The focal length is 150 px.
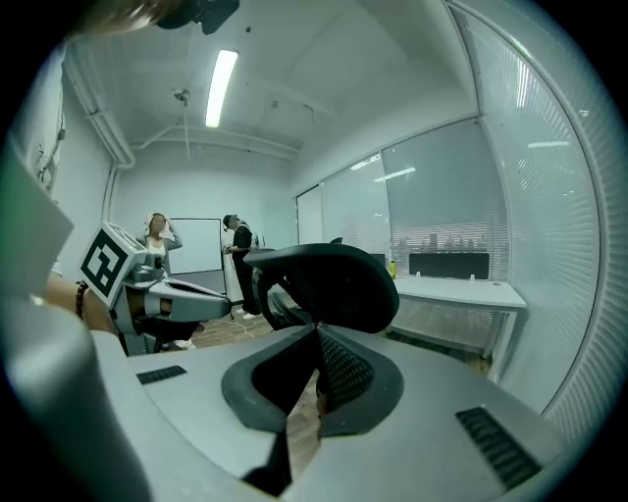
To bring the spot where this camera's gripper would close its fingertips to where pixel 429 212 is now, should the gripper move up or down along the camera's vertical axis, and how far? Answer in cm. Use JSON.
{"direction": "up", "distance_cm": 45.8}

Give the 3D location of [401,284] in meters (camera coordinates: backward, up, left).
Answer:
(-1.214, -0.311, -0.784)

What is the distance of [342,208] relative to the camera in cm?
229.2

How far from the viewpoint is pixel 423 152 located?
4.150 ft

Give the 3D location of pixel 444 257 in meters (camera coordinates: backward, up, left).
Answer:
(-1.209, -0.069, -1.288)

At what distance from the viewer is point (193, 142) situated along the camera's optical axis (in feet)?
7.170

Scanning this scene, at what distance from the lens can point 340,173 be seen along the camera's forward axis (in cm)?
226.4

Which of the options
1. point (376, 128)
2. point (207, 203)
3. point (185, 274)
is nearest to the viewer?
point (376, 128)

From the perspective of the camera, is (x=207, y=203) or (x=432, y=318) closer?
(x=432, y=318)

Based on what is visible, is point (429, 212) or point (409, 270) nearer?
point (429, 212)

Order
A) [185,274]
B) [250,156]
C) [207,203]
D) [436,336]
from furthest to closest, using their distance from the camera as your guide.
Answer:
[250,156]
[207,203]
[185,274]
[436,336]

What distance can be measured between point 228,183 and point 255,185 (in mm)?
597

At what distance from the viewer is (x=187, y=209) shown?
7.408ft

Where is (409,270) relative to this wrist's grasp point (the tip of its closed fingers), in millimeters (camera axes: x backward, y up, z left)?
(-1395, -169, -1072)

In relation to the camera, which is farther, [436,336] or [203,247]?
[203,247]

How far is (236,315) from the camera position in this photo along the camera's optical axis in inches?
91.96

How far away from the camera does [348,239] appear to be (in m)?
2.235

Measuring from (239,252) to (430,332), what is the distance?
2.898m

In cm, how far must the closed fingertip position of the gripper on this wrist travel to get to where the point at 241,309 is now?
305.5

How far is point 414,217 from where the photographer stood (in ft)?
4.760

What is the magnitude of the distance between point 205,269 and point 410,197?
3199 mm

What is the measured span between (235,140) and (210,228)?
1.985 meters

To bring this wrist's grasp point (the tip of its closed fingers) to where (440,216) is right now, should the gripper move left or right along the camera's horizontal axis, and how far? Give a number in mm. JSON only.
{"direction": "right", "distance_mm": 1282}

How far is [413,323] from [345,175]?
2331mm

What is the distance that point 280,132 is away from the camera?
2.626 metres

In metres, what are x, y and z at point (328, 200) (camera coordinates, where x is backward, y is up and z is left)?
(-2.540, 0.887, -0.231)

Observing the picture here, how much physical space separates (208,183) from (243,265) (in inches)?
74.29
